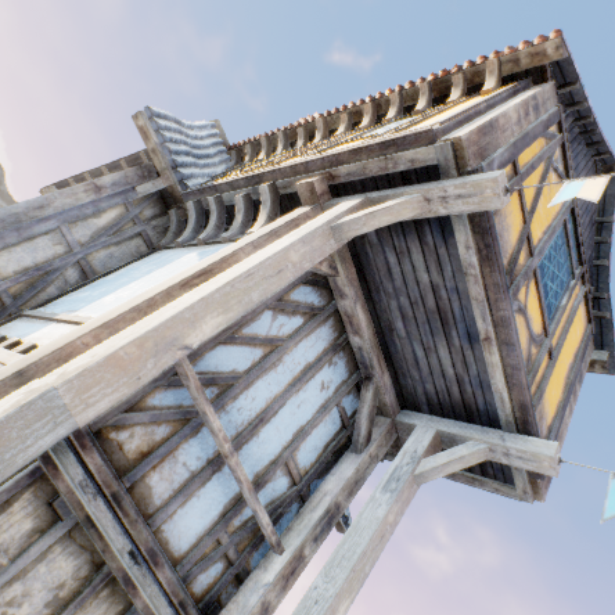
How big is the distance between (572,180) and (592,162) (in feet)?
18.2

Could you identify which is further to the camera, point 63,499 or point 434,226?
point 434,226

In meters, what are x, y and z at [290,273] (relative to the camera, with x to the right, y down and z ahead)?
(-0.12, -0.27, 3.34)

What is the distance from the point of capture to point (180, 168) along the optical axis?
20.8 ft

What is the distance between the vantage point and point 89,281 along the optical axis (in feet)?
18.5

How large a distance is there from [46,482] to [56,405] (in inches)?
49.1

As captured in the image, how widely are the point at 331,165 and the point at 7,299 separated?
3966 millimetres

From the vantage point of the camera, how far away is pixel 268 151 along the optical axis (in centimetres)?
860

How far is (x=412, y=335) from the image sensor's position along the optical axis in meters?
4.84

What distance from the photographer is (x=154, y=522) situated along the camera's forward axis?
3.73 meters

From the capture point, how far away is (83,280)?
585cm

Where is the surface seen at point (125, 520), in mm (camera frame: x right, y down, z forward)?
(-1234, 1435, 3318)

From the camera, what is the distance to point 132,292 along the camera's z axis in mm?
4441

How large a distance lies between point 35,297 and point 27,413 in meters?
3.84

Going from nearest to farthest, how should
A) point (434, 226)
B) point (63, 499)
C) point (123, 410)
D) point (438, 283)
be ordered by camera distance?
point (63, 499)
point (123, 410)
point (434, 226)
point (438, 283)

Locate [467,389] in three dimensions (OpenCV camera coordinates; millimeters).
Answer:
(1723, 855, 4722)

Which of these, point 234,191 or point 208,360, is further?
point 234,191

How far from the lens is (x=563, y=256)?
5.45 meters

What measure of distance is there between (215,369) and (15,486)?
1558 millimetres

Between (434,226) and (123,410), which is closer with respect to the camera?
(123,410)

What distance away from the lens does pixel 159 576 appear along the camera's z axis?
11.7 ft

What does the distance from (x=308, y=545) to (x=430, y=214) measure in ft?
10.9

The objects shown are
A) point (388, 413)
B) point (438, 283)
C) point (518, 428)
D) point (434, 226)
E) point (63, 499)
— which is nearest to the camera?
point (63, 499)
